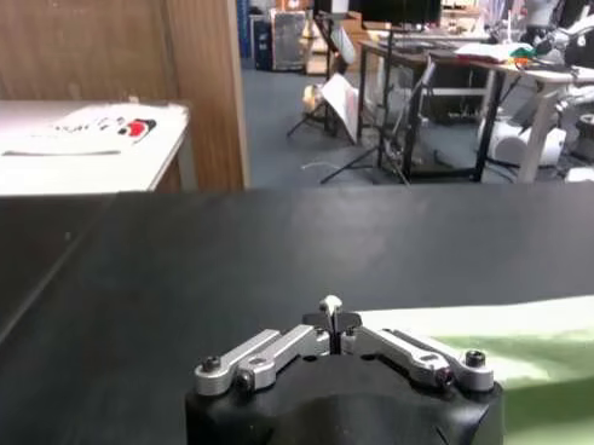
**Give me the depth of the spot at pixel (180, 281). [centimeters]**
38.9 centimetres

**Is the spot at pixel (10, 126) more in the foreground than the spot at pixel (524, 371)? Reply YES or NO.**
NO

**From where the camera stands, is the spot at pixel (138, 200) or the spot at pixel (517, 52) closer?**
The spot at pixel (138, 200)

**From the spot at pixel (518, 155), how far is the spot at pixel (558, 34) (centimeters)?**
76.0 centimetres

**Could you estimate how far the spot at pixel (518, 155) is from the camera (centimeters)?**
262.3 centimetres

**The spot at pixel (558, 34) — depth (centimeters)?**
216.7 centimetres

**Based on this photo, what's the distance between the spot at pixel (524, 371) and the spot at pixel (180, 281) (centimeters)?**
30.0 centimetres

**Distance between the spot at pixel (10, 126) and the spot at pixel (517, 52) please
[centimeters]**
177.2 centimetres

